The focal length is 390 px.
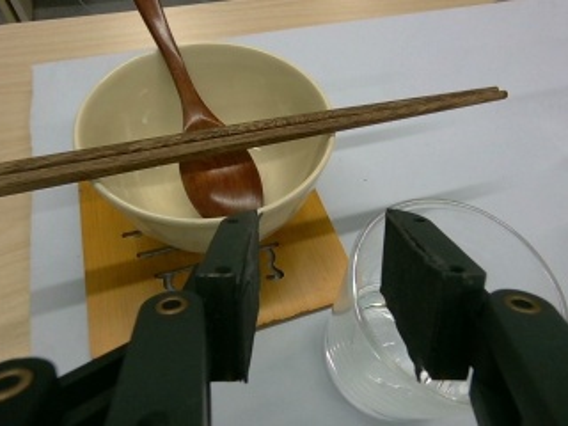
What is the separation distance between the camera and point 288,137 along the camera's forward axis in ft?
0.575

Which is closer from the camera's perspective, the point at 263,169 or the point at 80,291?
the point at 80,291

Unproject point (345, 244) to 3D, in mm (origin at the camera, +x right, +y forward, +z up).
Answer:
(37, 230, -19)

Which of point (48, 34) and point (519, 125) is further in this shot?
point (48, 34)

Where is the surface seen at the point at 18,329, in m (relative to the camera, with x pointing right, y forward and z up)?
(-0.145, 0.210, -0.063)

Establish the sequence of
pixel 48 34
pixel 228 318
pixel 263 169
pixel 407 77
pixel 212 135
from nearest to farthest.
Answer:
1. pixel 228 318
2. pixel 212 135
3. pixel 263 169
4. pixel 407 77
5. pixel 48 34

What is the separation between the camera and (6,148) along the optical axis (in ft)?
0.916

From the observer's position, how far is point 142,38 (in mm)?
364

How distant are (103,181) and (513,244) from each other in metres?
0.171

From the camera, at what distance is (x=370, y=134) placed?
0.284 meters

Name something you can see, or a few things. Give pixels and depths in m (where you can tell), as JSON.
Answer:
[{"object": "glass", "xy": [448, 391]}, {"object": "spoon", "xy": [222, 187], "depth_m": 0.205}, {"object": "orange mat", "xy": [306, 267], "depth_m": 0.216}]

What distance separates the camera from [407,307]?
0.085 metres

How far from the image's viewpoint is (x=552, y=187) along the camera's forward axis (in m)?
0.266

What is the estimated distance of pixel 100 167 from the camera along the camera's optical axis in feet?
0.508

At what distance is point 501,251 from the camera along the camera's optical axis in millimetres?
149

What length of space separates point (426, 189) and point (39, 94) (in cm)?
28.7

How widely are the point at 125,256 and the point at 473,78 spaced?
1.018 ft

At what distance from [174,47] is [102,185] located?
93 millimetres
